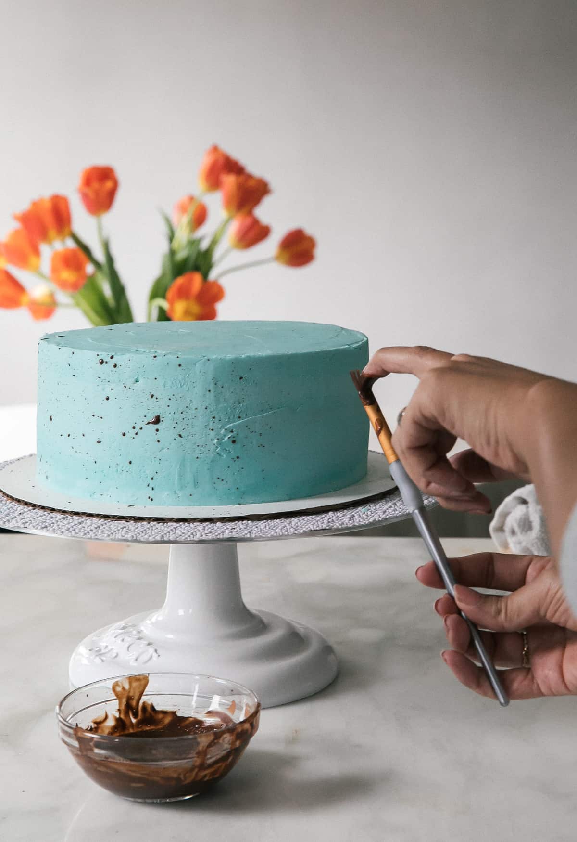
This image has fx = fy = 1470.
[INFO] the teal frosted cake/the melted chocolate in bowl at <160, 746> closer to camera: melted chocolate in bowl
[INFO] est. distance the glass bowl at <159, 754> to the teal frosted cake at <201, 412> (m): 0.22
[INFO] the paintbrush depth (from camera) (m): 0.82
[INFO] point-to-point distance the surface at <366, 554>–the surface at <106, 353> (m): 0.43
